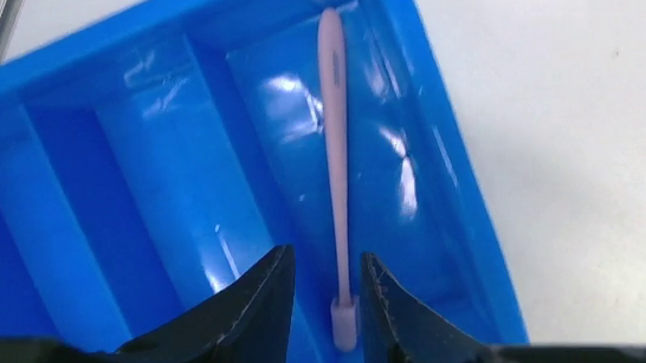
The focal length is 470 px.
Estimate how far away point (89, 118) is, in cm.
25.8
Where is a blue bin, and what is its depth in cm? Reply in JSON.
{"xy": [105, 155], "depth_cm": 26.5}
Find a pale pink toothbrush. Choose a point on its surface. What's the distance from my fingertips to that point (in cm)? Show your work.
Where the fingertips would meet: pixel (324, 260), depth ≈ 14.9 cm
Pale pink toothbrush: pixel (336, 155), depth ≈ 25.5 cm
Forward = object depth - fingertip depth = 25.5 - 14.9 = 10.6 cm
Right of the fingertips ≈ 0.3 cm
Down from the fingertips ≈ -4.5 cm
Total distance = sqrt(forward^2 + right^2 + down^2) = sqrt(10.6^2 + 0.3^2 + (-4.5)^2) = 11.5 cm
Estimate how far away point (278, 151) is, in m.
0.266
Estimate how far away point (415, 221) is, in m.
0.267
